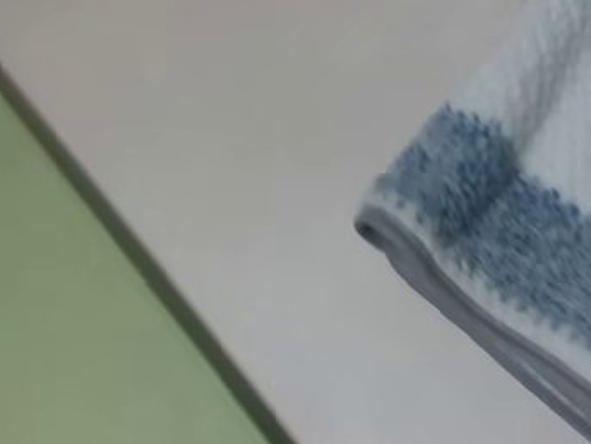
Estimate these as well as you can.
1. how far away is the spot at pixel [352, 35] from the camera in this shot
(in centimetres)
47.7
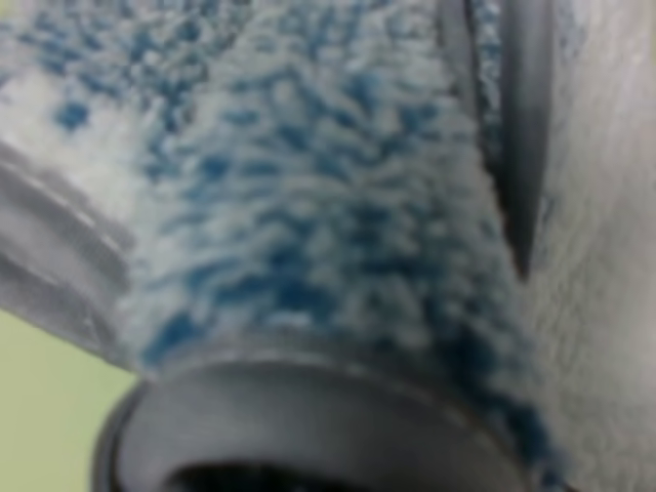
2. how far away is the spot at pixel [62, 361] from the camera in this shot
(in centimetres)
21.4
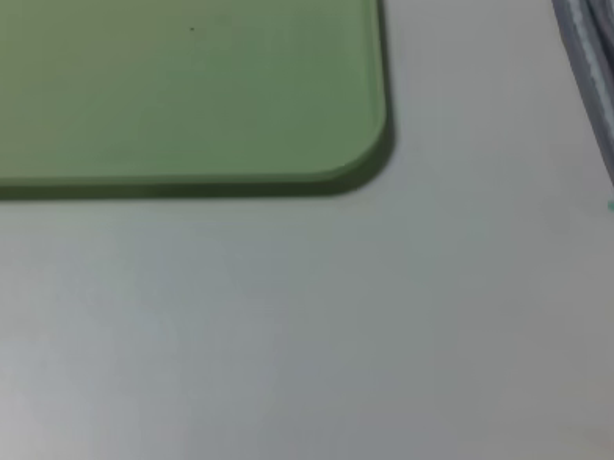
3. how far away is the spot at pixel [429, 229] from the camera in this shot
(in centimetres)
39.7
